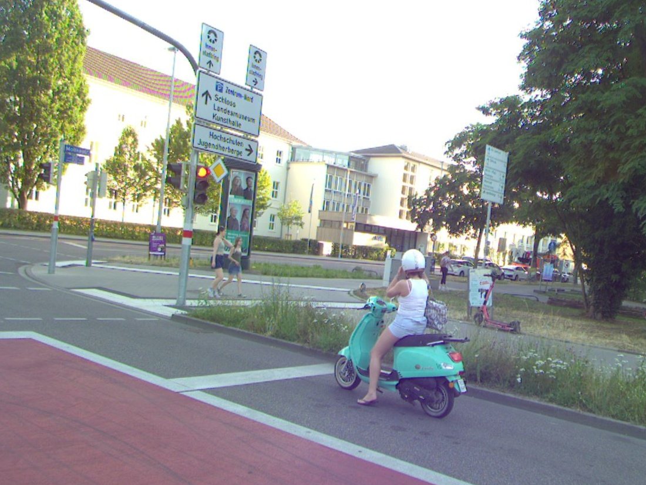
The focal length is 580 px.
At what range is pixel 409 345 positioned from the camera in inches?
241

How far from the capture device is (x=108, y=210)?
5909cm

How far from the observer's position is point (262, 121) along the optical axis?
1418 centimetres

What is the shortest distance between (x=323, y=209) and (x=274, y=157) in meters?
9.02

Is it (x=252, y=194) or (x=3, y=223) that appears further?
(x=3, y=223)

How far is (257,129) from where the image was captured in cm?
1406

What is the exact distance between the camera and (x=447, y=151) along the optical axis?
1554 inches

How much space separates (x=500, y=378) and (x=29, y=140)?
41580 millimetres

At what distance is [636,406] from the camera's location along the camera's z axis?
646cm

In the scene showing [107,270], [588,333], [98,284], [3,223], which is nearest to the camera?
[588,333]

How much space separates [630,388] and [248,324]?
645cm

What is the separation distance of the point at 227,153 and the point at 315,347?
585 cm

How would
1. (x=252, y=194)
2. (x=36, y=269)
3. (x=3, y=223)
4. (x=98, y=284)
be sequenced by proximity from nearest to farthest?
(x=98, y=284) → (x=36, y=269) → (x=252, y=194) → (x=3, y=223)

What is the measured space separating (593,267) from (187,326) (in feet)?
46.8

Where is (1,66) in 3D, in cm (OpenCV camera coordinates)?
(-2007, -1066, 4000)

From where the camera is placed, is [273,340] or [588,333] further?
[588,333]

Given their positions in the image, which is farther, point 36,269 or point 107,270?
point 107,270

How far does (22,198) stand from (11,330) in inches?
1522

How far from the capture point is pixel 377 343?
6.41 metres

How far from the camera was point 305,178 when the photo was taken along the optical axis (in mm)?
76112

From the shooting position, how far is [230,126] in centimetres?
1340

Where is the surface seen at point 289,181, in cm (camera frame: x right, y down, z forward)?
(-413, -766, 7776)

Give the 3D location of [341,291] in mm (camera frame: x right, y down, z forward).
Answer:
(646, 1560, 19115)
